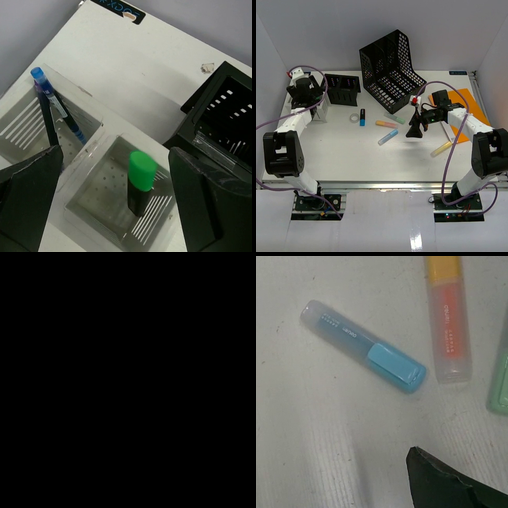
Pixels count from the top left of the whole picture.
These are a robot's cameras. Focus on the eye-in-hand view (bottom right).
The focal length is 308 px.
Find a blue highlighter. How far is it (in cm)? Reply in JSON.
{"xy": [366, 345], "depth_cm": 24.2}
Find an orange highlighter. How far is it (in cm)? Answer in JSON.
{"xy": [447, 306], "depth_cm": 22.6}
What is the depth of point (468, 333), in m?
0.231
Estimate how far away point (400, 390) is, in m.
0.245
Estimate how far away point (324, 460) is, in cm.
25.6
